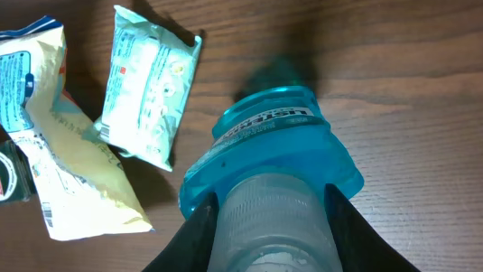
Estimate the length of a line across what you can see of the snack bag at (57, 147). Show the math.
Real size ≈ 18.4 cm
Edge pixels: (6, 31), (96, 235)
Size in pixels = √((96 - 6)² + (235 - 31)²) = 223 px
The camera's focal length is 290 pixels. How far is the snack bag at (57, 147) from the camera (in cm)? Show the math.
Depth = focal length · real size / size in pixels = 290 · 18.4 / 223 = 23.9 cm
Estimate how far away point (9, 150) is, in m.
0.289
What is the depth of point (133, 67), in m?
0.230
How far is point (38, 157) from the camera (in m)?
0.270
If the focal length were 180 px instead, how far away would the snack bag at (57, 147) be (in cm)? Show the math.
Depth = focal length · real size / size in pixels = 180 · 18.4 / 223 = 14.9 cm
